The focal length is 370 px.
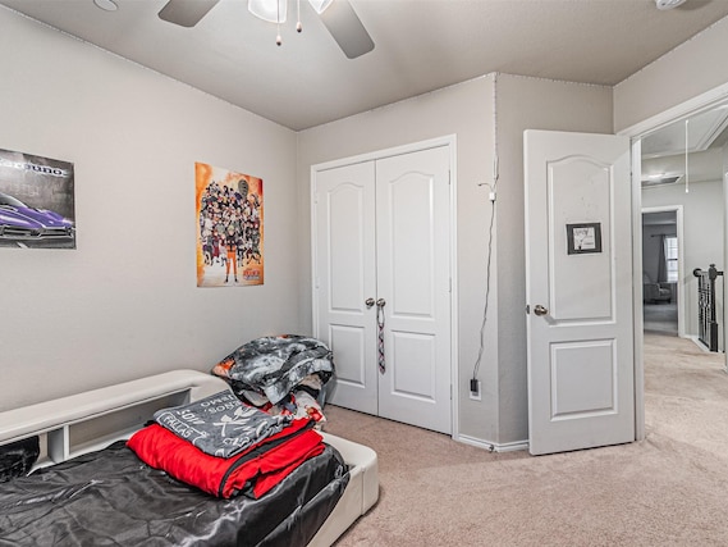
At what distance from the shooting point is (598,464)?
2.21 m

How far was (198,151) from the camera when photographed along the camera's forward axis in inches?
106

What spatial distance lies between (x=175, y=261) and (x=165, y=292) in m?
0.22

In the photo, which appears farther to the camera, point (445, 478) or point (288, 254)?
point (288, 254)

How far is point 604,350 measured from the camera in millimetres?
2407

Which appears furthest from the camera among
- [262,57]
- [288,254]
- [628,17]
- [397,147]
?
[288,254]

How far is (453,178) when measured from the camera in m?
2.62

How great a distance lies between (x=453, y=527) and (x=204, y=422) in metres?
1.27

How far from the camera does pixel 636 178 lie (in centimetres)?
245

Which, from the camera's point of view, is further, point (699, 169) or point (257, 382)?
point (699, 169)

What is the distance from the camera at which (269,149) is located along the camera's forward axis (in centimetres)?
323

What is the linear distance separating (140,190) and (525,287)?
2576 mm

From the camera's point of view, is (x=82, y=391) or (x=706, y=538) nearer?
(x=706, y=538)

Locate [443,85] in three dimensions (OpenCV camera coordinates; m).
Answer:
(0.57, -1.34, 2.60)

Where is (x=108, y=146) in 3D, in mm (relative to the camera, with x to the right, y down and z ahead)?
(-1492, -742, 2223)

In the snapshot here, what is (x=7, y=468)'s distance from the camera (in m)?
1.64

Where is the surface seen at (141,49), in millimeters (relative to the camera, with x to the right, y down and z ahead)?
(-1292, -1305, 2204)

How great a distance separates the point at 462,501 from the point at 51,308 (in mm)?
2379

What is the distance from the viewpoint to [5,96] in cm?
186

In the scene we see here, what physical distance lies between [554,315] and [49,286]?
292 cm

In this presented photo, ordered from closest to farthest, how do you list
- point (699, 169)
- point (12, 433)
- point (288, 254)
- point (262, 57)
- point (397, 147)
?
point (12, 433) < point (262, 57) < point (397, 147) < point (288, 254) < point (699, 169)

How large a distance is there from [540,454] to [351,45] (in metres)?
2.59

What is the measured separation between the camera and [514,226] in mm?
2474
